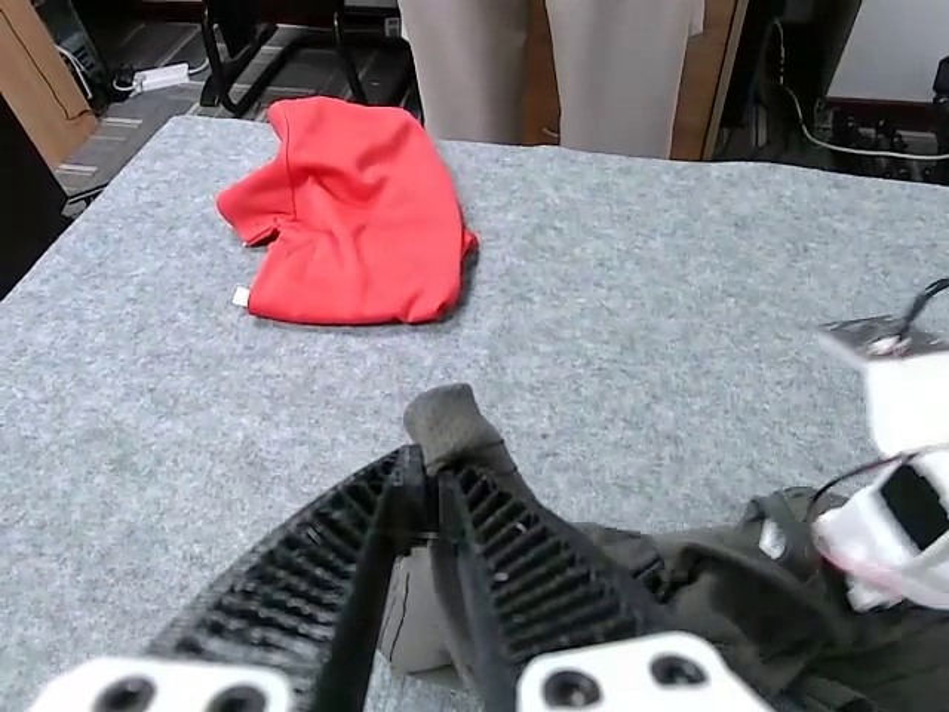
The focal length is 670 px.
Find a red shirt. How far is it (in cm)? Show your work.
Position in the image: (350, 208)
Edges: (218, 211), (461, 211)
Size in pixels = 461 - 218 = 243 px
Actual size ≈ 22.7 cm
Distance from the camera = focal length * actual size / size in pixels = 670 * 22.7 / 243 = 62.6 cm
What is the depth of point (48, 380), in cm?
53.3
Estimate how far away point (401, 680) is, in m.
0.363
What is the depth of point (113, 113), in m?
2.829
